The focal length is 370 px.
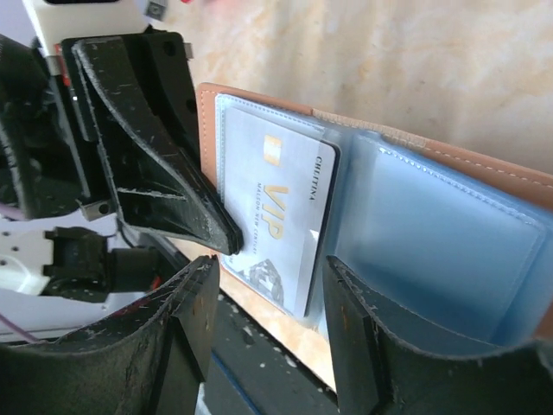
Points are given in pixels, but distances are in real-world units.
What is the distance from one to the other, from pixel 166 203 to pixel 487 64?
17.4 centimetres

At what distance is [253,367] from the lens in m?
0.322

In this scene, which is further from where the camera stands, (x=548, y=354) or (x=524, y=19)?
(x=524, y=19)

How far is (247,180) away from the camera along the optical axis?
0.162m

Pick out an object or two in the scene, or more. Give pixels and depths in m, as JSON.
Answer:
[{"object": "grey card", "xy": [278, 216], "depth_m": 0.157}]

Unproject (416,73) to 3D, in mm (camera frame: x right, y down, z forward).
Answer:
(78, -75, 208)

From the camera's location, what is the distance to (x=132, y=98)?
18.3 cm

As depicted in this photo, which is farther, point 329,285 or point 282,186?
point 282,186

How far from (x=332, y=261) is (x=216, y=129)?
7.7 centimetres

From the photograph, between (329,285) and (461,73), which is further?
(461,73)

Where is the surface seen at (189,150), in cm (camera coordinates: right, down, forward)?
(-4.6, -3.0, 19.7)

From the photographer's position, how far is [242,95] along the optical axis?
0.498 feet

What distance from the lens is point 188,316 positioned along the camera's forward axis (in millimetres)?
96

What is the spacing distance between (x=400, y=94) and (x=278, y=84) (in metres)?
0.135

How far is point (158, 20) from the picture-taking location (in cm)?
63.4

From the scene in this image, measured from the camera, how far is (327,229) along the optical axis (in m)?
0.145

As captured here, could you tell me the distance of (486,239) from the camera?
10.3cm

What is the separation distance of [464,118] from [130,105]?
164 mm
